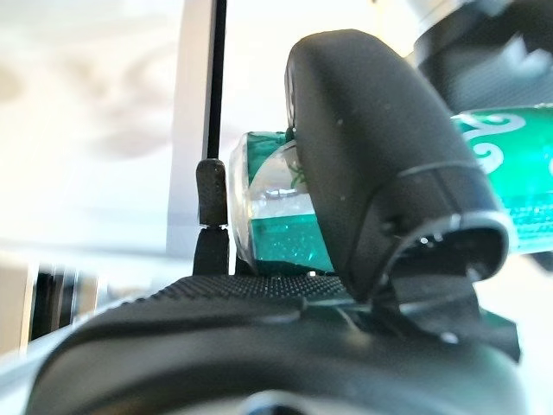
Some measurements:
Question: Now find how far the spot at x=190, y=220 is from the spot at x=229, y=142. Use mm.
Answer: 100

